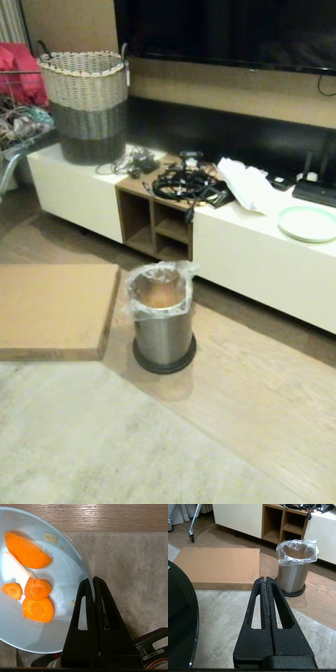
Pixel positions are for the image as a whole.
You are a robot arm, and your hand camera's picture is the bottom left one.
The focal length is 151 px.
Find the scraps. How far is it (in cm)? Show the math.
Position in the image: (33, 585)
Edge pixels: (25, 588), (50, 591)
Apparent size = √((50 - 25)² + (591 - 588)²) = 25 px
Real size ≈ 2.4 cm
Distance from the camera = focal length · real size / apparent size = 151 · 2.4 / 25 = 14.5 cm
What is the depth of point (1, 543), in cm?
13.4
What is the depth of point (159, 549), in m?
0.714
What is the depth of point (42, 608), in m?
0.147
